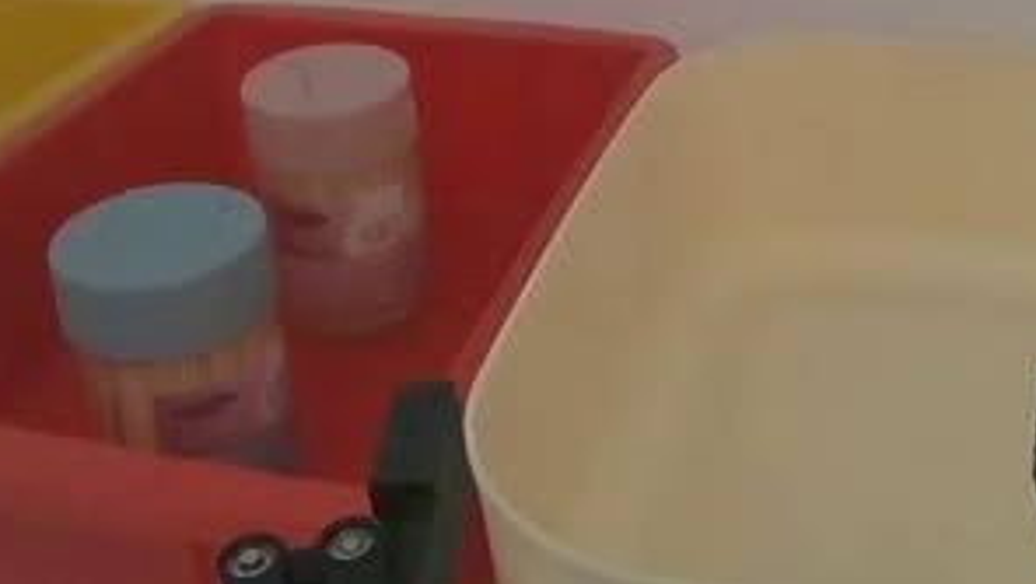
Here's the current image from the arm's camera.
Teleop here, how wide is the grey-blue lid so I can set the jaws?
approx. 5 centimeters
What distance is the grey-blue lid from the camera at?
approx. 32 centimeters
